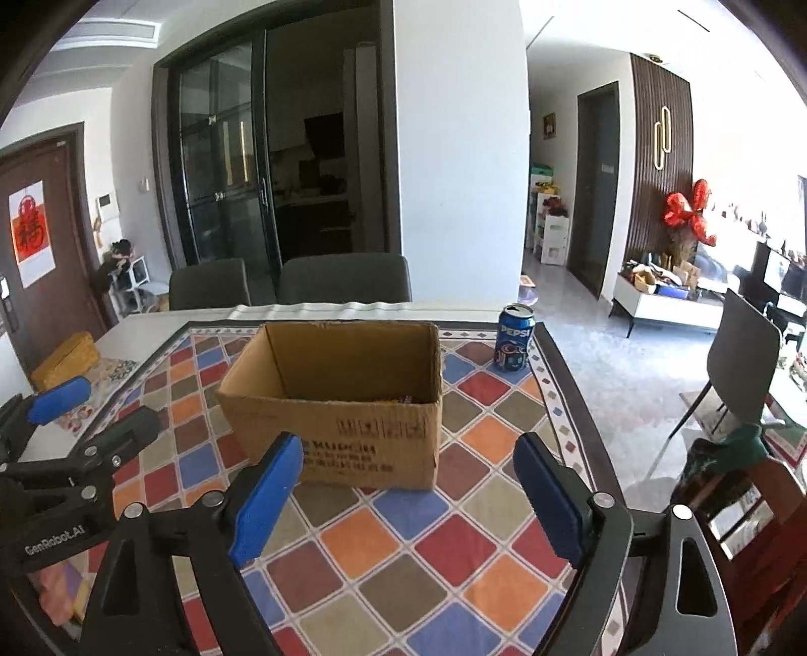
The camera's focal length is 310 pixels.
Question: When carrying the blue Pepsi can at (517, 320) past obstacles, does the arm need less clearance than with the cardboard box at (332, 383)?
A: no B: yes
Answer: B

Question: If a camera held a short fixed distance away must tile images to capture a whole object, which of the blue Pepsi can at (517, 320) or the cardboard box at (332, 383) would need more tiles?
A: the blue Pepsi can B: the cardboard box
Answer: B

